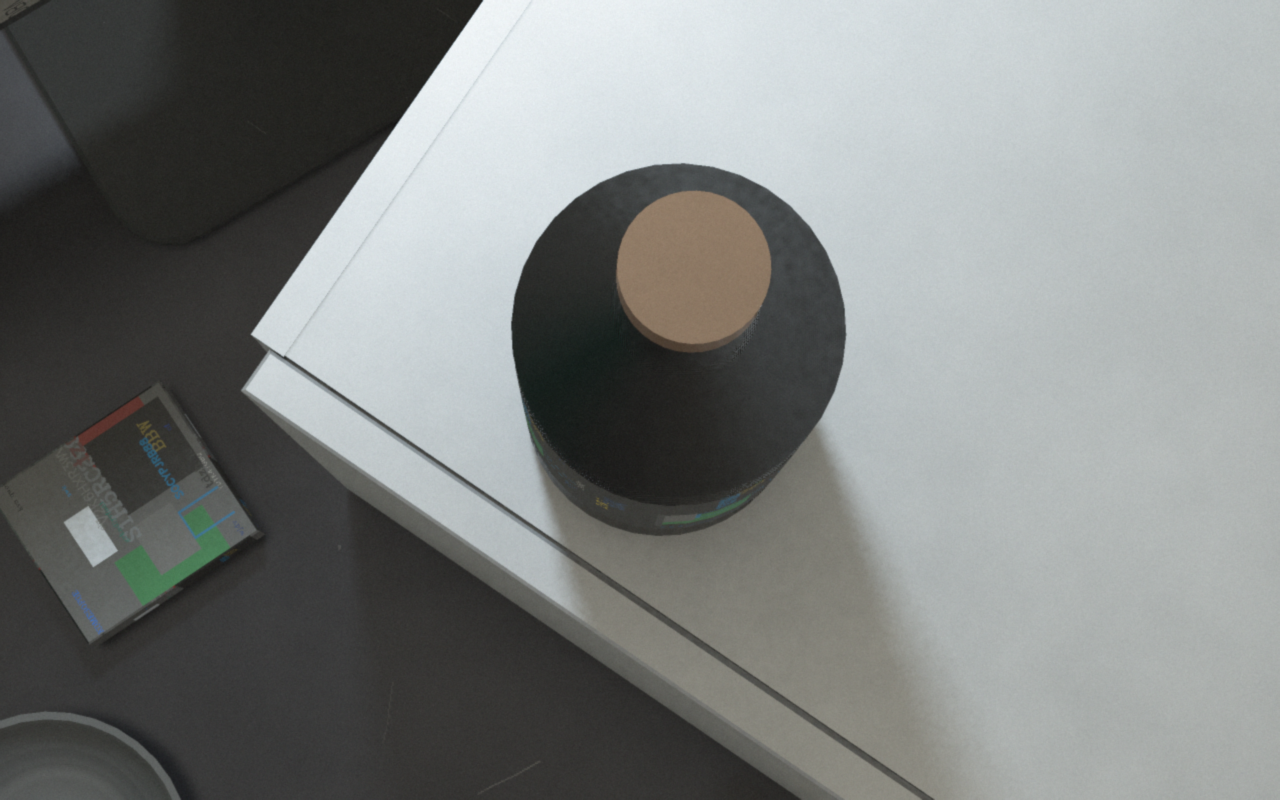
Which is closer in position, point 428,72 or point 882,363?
point 882,363

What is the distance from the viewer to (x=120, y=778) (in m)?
1.421

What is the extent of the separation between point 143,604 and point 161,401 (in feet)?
0.264

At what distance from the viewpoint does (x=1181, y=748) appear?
38.99 inches

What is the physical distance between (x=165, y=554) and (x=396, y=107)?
203 mm

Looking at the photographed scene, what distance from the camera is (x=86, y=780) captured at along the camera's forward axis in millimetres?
1426

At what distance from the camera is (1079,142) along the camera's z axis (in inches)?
39.54

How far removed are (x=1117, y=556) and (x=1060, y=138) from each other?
0.118m

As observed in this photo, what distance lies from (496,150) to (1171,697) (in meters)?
0.241

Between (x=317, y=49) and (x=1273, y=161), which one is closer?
(x=1273, y=161)

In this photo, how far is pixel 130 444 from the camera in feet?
4.641

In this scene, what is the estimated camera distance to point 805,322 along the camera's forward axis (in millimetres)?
786

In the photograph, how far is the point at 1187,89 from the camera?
100.6cm

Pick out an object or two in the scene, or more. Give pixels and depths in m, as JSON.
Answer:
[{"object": "bottle", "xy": [674, 345], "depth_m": 0.703}]

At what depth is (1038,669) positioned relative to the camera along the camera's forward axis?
0.992 m

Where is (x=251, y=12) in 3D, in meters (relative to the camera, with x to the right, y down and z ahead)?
(-0.157, -0.157, 1.448)

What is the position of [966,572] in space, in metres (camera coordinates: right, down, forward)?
(0.091, 0.048, 0.994)

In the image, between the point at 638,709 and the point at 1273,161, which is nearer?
the point at 1273,161
